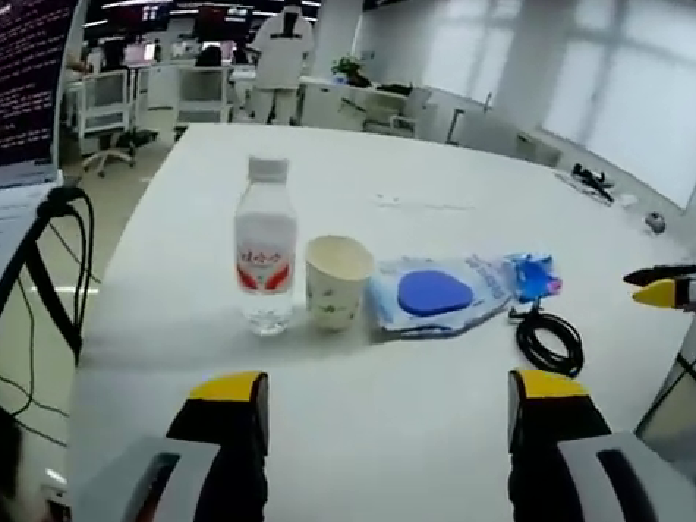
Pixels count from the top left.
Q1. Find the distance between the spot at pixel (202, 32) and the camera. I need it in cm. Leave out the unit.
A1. 216.2

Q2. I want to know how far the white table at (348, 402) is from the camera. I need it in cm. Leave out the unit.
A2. 26.0

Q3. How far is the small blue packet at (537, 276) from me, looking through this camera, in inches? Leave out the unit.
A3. 18.4

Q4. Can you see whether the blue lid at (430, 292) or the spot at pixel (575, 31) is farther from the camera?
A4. spot at pixel (575, 31)

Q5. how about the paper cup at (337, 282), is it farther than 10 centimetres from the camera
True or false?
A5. True.

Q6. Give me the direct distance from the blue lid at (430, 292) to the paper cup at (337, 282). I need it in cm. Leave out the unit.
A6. 16.1

